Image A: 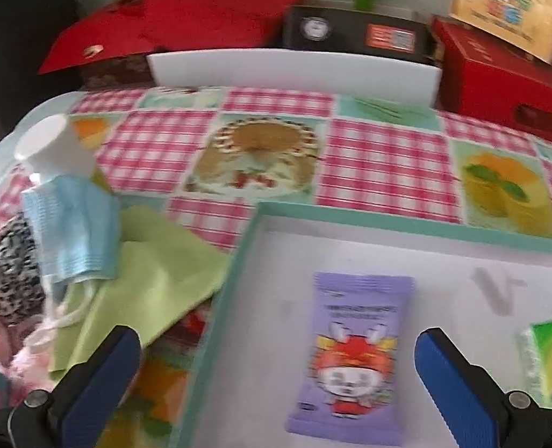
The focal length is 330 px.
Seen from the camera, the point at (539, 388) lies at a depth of 138 millimeters.
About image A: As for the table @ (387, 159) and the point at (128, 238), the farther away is the table @ (387, 159).
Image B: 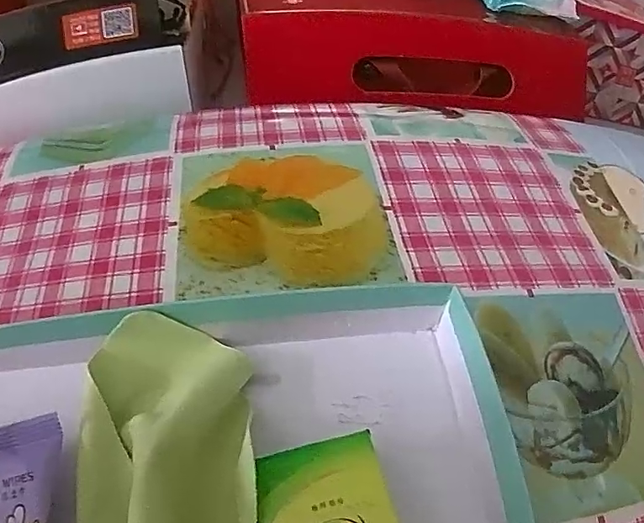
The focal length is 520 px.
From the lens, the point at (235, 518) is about 154 millimeters away.
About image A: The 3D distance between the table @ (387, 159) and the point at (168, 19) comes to 359 millimeters.
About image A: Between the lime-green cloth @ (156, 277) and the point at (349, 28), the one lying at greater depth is the point at (349, 28).
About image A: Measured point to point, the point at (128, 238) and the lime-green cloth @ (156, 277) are 65 millimeters apart.
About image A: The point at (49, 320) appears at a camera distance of 162 millimeters.
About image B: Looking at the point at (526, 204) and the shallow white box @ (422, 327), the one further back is the point at (526, 204).
